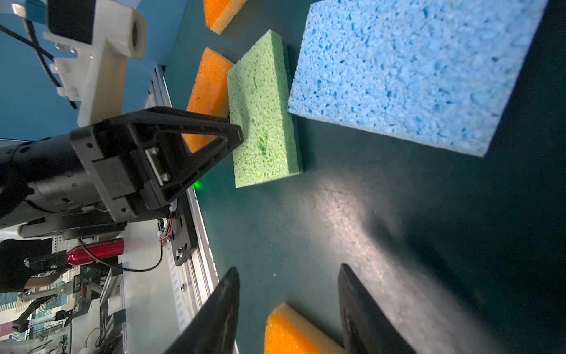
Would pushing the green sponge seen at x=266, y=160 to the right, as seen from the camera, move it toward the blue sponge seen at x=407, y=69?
yes
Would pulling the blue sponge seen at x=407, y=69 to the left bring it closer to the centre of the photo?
yes
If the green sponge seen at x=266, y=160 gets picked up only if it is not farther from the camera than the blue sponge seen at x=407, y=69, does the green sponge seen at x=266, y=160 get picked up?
no
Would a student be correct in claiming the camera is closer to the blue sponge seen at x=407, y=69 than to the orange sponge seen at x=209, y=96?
yes
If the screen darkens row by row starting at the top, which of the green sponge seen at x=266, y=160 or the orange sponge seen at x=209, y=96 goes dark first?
the orange sponge
